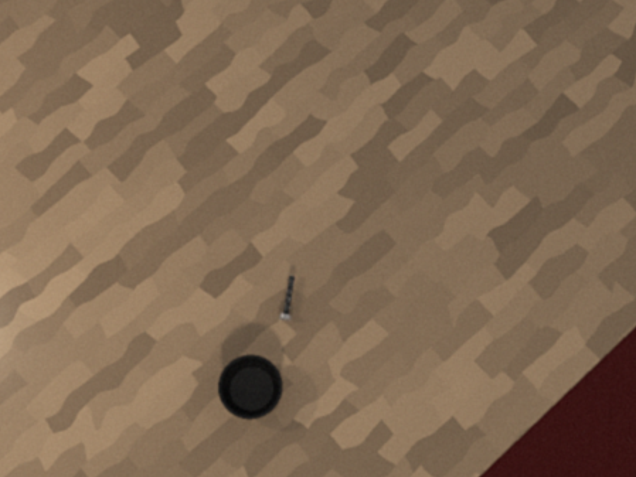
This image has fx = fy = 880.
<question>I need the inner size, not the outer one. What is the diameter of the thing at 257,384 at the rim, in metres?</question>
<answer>0.05m</answer>
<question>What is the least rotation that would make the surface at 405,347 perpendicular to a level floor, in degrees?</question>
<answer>90°</answer>
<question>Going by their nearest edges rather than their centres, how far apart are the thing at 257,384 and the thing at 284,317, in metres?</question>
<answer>0.04m</answer>
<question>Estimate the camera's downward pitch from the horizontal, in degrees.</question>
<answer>75°</answer>
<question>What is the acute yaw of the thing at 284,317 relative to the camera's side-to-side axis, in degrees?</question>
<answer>81°</answer>
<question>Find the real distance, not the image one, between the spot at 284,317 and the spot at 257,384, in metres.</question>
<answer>0.06m</answer>
